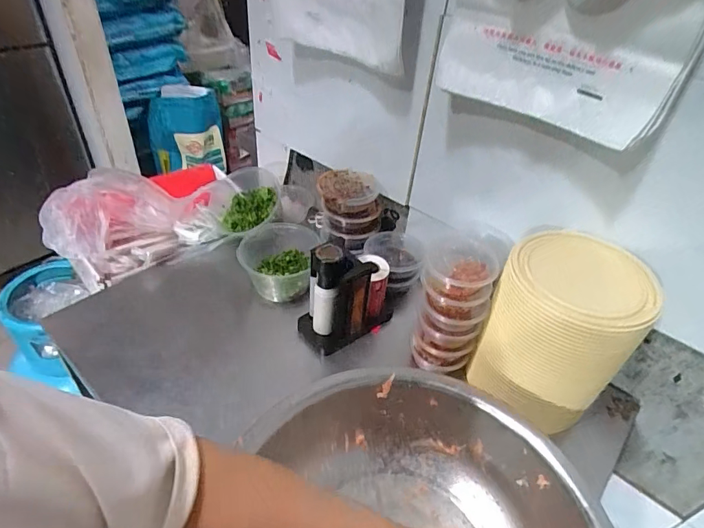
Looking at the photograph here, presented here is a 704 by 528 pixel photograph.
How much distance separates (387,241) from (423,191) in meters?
0.108

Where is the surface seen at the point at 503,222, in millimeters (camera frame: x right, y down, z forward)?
(230, -63, 672)

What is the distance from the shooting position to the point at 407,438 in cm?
54.9

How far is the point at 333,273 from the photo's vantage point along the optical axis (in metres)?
0.604

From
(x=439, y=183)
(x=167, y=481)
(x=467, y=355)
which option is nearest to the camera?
(x=167, y=481)

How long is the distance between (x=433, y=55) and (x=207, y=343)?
1.770ft

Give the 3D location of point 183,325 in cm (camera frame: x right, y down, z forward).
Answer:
(-27.3, 10.0, 71.7)

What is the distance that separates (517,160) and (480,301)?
21.4cm

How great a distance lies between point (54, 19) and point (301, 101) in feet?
3.586

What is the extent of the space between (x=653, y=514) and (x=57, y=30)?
1.952 meters

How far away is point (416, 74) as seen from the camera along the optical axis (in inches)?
25.52

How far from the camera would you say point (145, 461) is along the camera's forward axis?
0.907ft

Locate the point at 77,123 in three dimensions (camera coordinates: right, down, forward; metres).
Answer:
(-1.009, -0.516, 1.628)

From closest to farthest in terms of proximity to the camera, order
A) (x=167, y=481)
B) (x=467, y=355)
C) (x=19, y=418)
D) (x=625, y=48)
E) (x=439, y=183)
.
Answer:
(x=19, y=418)
(x=167, y=481)
(x=625, y=48)
(x=467, y=355)
(x=439, y=183)

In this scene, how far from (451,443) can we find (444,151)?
41.3 centimetres

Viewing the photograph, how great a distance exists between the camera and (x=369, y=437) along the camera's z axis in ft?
1.786

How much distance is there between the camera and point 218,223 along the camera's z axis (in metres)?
0.815

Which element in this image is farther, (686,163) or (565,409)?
(565,409)

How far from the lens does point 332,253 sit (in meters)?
0.590

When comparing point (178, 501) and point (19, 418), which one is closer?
point (19, 418)

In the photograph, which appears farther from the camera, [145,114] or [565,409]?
[145,114]

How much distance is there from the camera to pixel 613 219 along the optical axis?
55.9 centimetres

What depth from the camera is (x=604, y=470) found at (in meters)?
0.568
